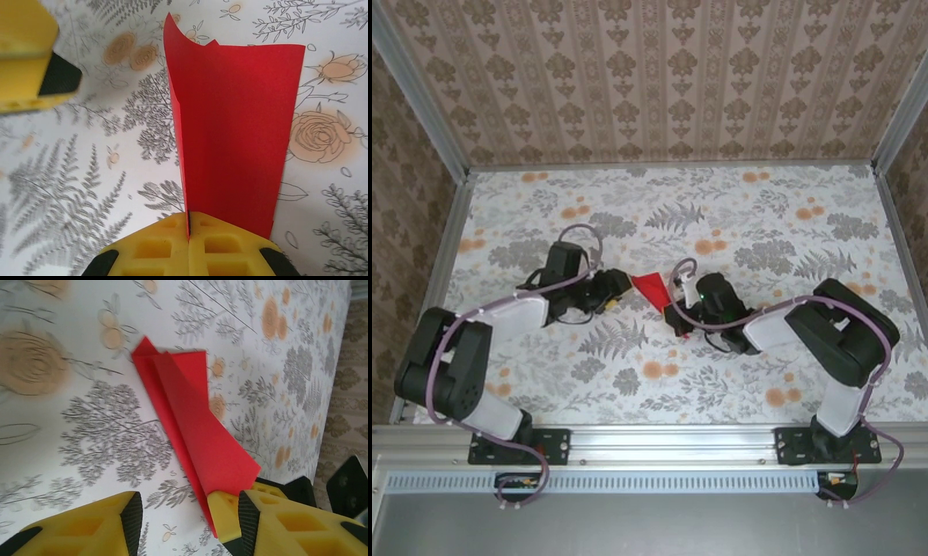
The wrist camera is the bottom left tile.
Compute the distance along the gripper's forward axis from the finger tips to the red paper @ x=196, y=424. 2.2 in
